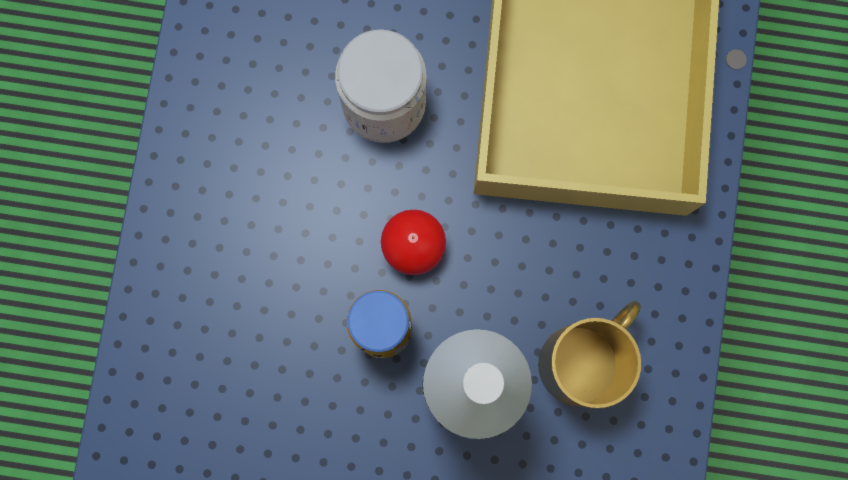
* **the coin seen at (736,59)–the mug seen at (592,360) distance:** 359 mm
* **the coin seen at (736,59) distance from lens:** 1144 mm
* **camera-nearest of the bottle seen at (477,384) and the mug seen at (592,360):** The bottle
